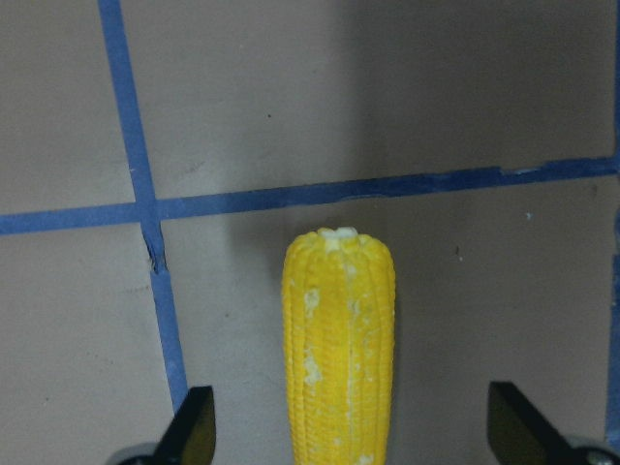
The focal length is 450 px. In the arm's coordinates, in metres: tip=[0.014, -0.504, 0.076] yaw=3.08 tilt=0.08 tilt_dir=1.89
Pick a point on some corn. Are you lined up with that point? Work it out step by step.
Corn: at (339, 291)
Spot straight below the gripper: (340, 357)
Offset right in the picture ≈ 0.000 m
Offset up in the picture ≈ 0.029 m
Picture right, in the arm's axes = (cos(yaw), sin(yaw)) = (cos(3.08), sin(3.08)) = (-0.998, 0.062)
Picture up, in the arm's axes = (-sin(yaw), cos(yaw)) = (-0.062, -0.998)
Move = offset right × picture right + offset up × picture up = 0.000 × (-0.998, 0.062) + 0.029 × (-0.062, -0.998) = (-0.002, -0.029) m
Target = tip + move = (0.014, -0.504) + (-0.002, -0.029) = (0.012, -0.533) m
Distance to move = √((-0.002)² + (-0.029)²) = 0.029 m
Lined up (within 0.02 m)? 0.029 ≥ 0.02, so no
